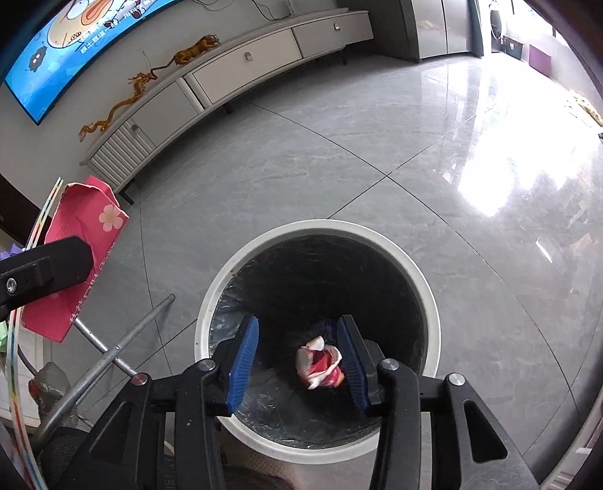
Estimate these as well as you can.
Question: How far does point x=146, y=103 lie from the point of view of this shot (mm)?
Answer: Its depth is about 687 mm.

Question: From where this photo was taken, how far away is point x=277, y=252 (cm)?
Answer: Depth: 27.3 cm.

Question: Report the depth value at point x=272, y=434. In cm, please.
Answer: Somewhere near 18.0 cm.

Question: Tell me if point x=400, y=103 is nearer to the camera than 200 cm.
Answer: yes

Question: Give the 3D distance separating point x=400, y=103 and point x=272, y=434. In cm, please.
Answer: ~106.8 cm

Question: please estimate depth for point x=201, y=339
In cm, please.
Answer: 23.2 cm from the camera.

